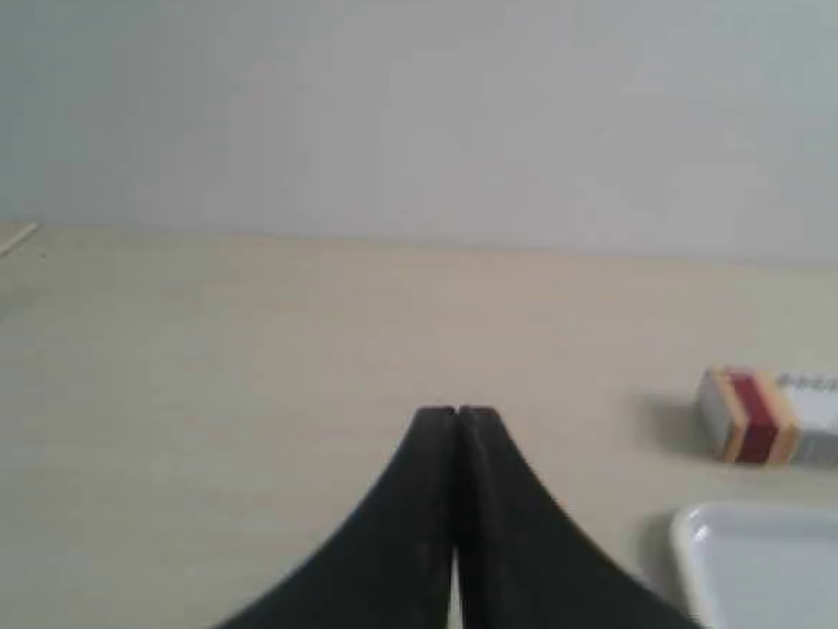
Should the hand be moved left or right to match up with the medicine box near <807, 417>?
right
Q: in the end effector's frame, how should the end effector translate to align with the tray near <718, 546>, in cm?
right 14 cm; down 20 cm
